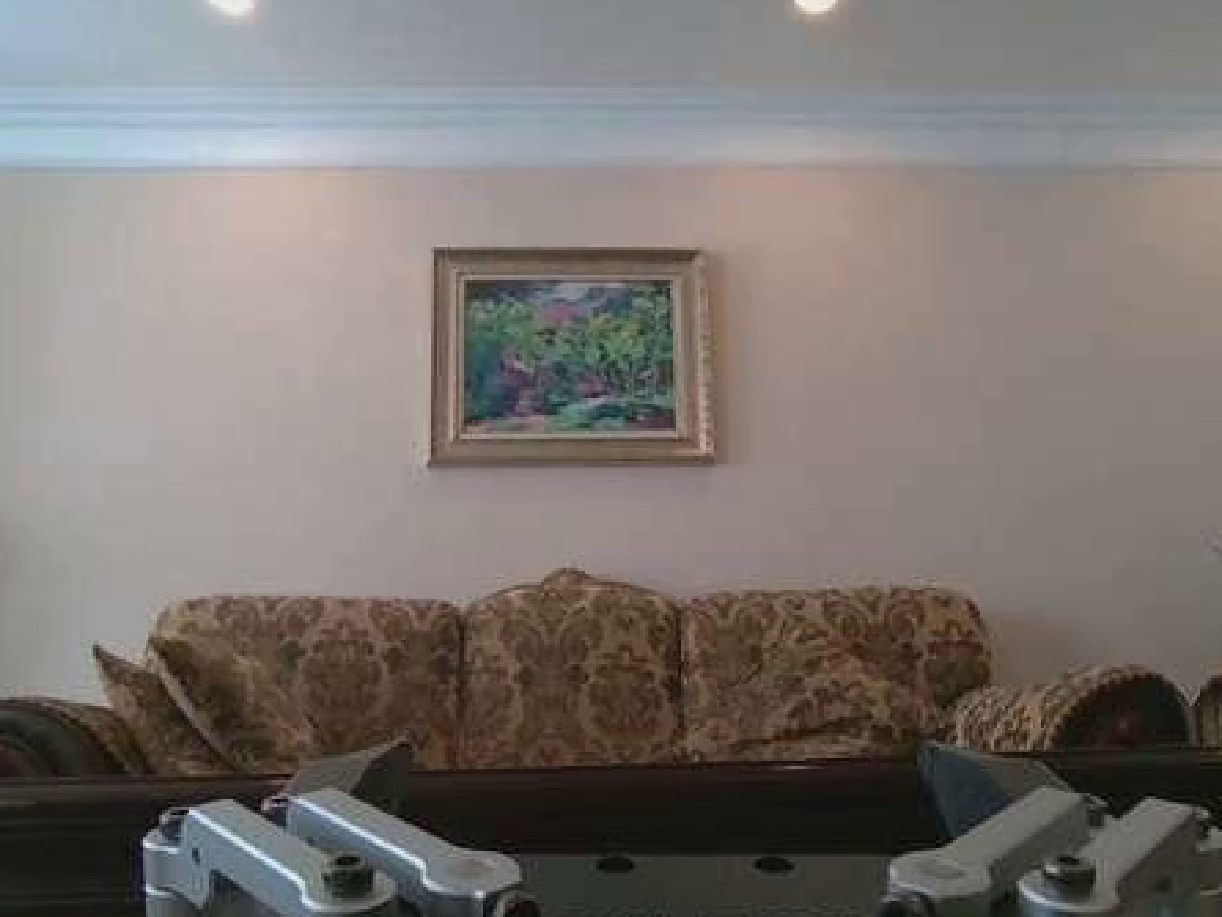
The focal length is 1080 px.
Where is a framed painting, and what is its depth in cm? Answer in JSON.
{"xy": [569, 355], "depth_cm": 289.3}
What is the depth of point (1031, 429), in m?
2.916
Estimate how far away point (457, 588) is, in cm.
273.1
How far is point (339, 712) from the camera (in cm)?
232.4
